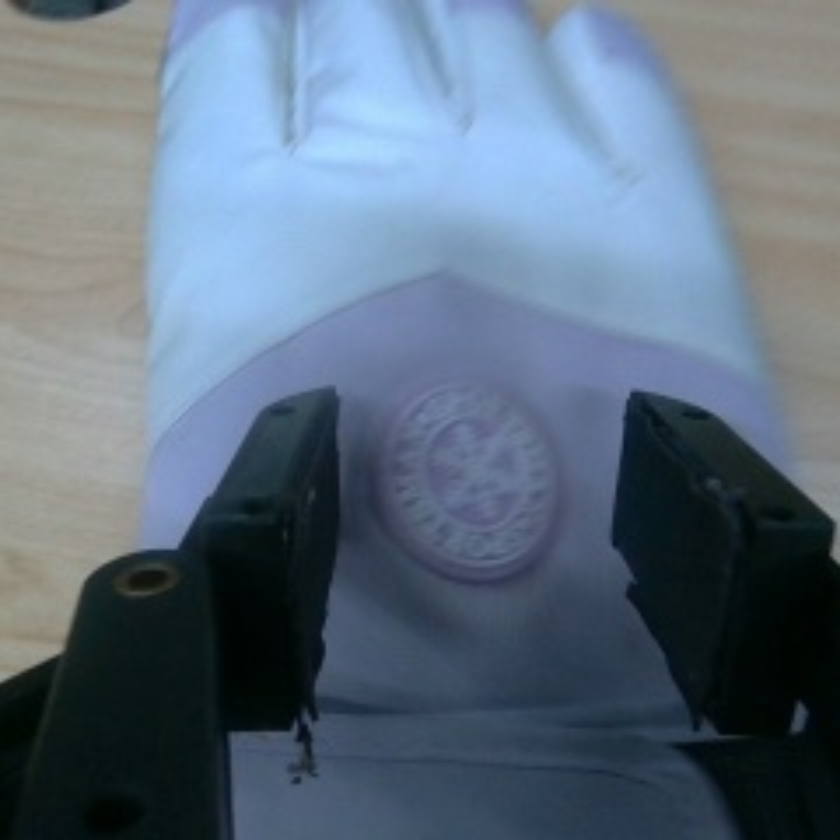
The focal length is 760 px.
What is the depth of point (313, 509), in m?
0.082
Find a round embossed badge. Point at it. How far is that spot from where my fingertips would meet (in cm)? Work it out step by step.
Where the fingertips would meet: at (464, 463), depth ~ 11.2 cm
Round embossed badge: at (463, 470), depth ~ 9.7 cm
Ahead = object depth - fingertip depth = 9.7 - 11.2 = -1.5 cm
Right of the fingertips ~ -0.1 cm
Down from the fingertips ~ 0.0 cm
Straight-line distance = sqrt(ahead**2 + right**2 + down**2) = sqrt((-1.5)**2 + (-0.1)**2 + 0.0**2) = 1.5 cm
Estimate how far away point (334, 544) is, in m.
0.093
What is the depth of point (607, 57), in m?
0.146
